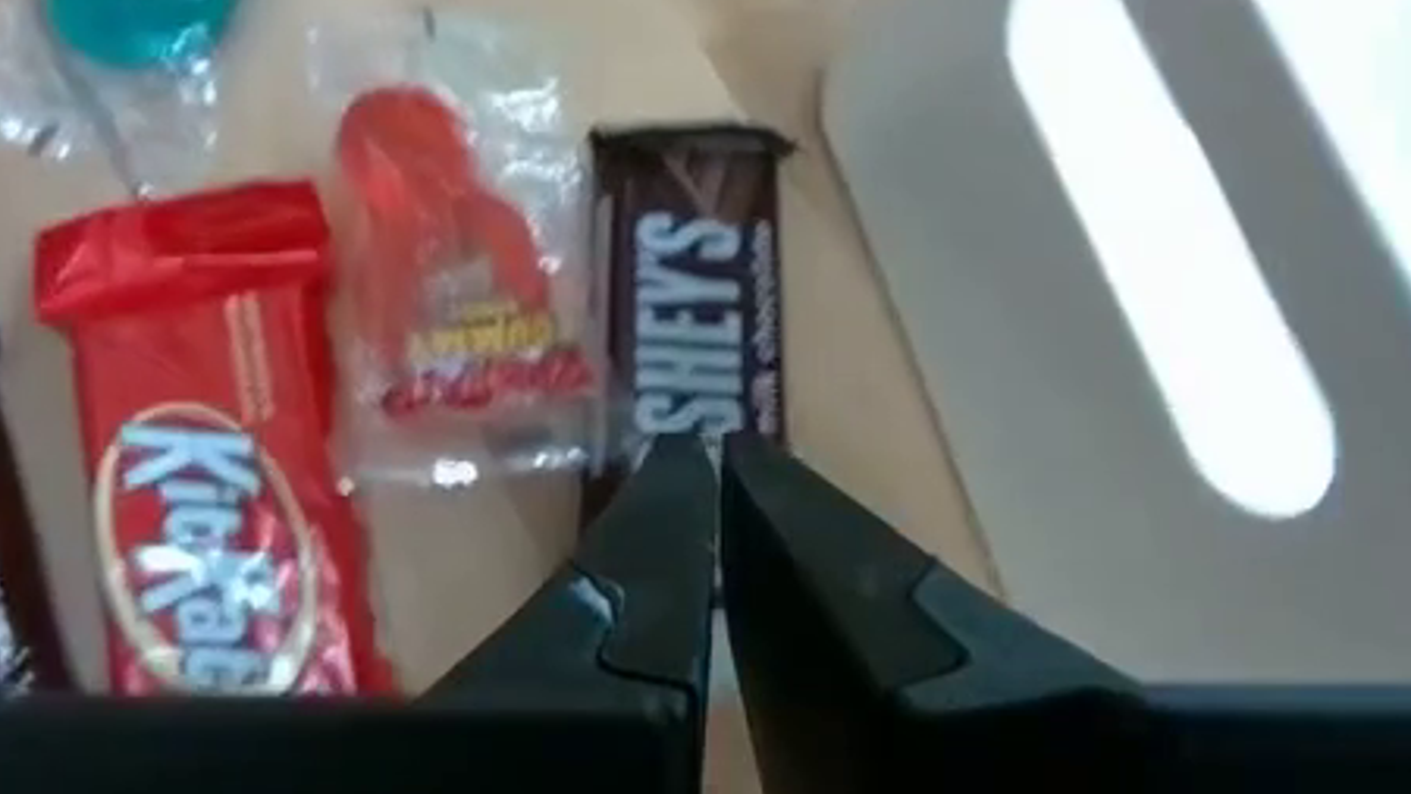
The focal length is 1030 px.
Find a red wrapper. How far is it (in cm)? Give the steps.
Pixel: (180, 284)
Edge pixels: (92, 468), (328, 435)
Span in the image = sqrt((328 - 92)^2 + (468 - 435)^2) = 238 px
True span ≈ 2.7 cm
Depth = focal length * true span / span in the image = 1030 * 2.7 / 238 = 11.7 cm
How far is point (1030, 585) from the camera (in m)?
0.13
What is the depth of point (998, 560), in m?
0.14
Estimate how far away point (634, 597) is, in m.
0.07
